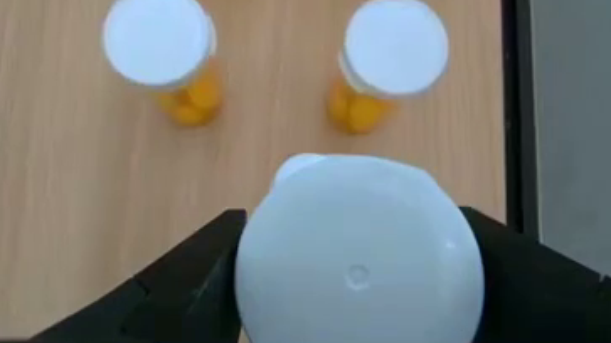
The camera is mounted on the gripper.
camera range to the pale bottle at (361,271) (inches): 3
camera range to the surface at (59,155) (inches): 7
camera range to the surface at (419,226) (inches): 3
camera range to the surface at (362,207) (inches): 3
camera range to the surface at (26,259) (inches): 7
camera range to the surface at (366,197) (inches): 3
